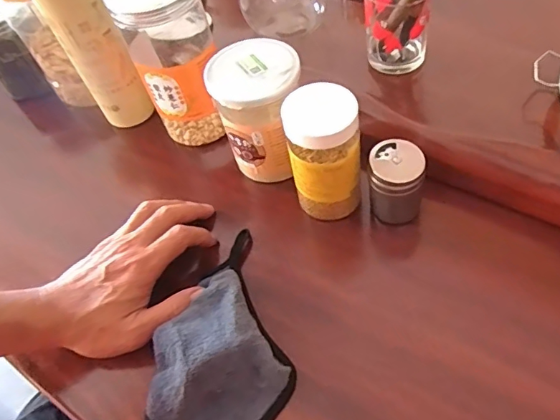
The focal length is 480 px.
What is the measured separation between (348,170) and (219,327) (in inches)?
6.36

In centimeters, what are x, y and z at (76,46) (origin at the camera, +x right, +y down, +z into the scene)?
(-18.5, -15.0, 45.5)

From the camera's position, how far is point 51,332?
0.38 metres

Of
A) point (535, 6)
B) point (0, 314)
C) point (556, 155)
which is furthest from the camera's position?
point (535, 6)

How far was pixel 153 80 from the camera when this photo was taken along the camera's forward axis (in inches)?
17.88

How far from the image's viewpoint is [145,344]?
39.2 cm

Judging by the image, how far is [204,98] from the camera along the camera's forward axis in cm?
47.3

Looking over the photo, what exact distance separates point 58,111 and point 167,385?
38.0cm

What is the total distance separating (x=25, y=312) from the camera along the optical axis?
37.1cm

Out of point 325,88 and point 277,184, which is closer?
point 325,88

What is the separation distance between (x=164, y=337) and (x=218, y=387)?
0.179ft

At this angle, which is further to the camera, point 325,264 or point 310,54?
point 310,54

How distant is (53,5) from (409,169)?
32.6 centimetres

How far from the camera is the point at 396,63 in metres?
0.50

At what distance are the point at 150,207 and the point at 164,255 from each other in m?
0.06

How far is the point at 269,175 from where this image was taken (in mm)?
480

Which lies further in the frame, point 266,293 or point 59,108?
point 59,108

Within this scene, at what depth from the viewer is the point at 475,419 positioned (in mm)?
342

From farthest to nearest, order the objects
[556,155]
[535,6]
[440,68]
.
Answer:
[535,6], [440,68], [556,155]

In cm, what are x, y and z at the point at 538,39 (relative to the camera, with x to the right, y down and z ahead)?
(29.5, -19.5, 52.4)

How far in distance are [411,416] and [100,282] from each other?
10.10 inches

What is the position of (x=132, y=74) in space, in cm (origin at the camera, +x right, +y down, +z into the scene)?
(-15.2, -14.1, 51.2)

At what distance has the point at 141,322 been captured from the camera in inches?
15.08
